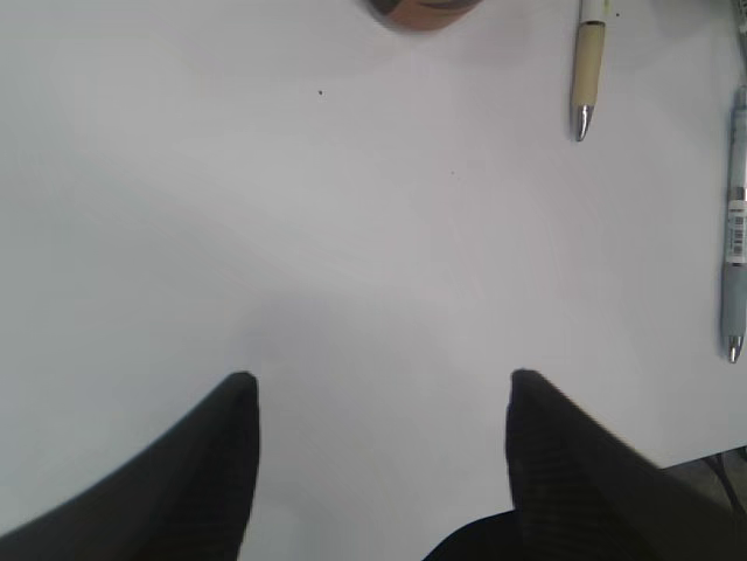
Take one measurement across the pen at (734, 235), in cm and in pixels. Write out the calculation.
True span ≈ 13.9 cm
Opposite edges: (734, 108), (734, 362)
Apparent span = 362 - 108 = 254 px
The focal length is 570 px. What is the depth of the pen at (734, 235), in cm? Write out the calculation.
Depth = focal length * true span / apparent span = 570 * 13.9 / 254 = 31.2 cm
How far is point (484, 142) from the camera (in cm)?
27.1
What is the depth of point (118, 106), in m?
0.226
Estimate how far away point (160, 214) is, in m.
0.234
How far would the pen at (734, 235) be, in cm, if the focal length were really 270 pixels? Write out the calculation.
Depth = focal length * true span / apparent span = 270 * 13.9 / 254 = 14.8 cm
